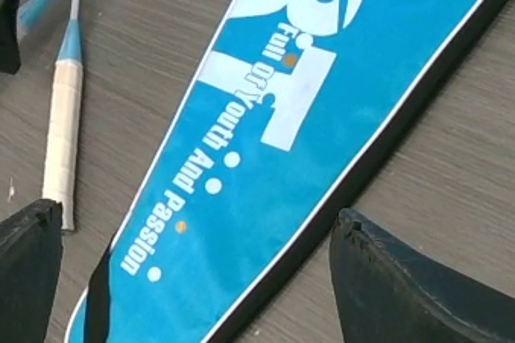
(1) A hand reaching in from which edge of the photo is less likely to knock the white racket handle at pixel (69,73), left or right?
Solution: right
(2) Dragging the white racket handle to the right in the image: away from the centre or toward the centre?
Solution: toward the centre
